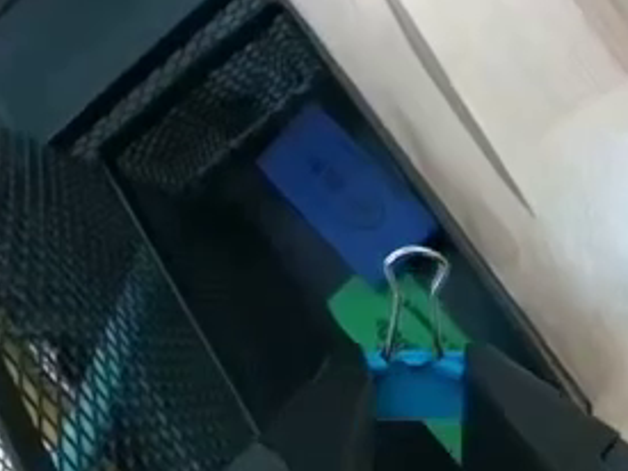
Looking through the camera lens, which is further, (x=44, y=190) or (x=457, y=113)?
(x=457, y=113)

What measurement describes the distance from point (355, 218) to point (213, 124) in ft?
0.13

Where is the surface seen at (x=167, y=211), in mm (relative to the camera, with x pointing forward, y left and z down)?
(180, 35, -6)

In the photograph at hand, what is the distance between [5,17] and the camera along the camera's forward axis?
0.792 ft

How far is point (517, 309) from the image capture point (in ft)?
0.55

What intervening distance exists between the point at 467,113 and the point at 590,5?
0.127 ft

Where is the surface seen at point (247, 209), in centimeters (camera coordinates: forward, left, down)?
(19.3, 1.7, -0.7)

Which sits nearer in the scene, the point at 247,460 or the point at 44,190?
the point at 247,460

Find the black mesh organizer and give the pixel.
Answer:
(44, 266)

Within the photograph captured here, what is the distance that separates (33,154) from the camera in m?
0.14

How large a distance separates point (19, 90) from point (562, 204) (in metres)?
0.17

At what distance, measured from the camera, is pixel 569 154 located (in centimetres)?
17.3

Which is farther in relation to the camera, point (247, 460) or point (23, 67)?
point (23, 67)

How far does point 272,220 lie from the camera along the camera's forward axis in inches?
7.49

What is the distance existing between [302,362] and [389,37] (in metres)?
0.09

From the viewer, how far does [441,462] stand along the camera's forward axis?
0.536 feet

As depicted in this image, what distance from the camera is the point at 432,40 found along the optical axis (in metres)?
0.19

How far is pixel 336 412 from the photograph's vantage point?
81mm
